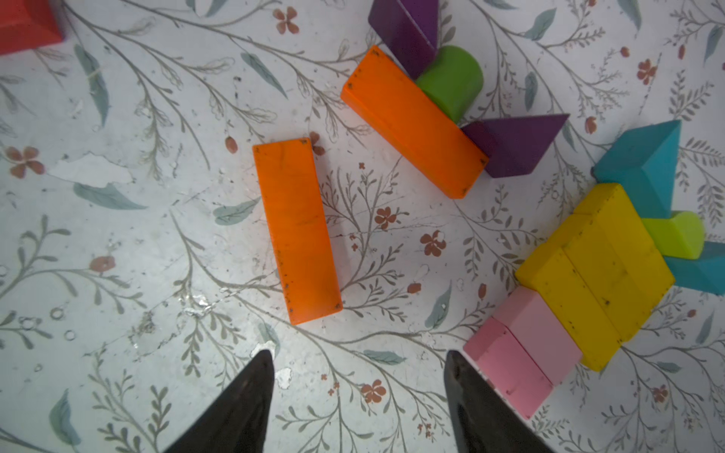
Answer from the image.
width across the orange block ... 3 cm.
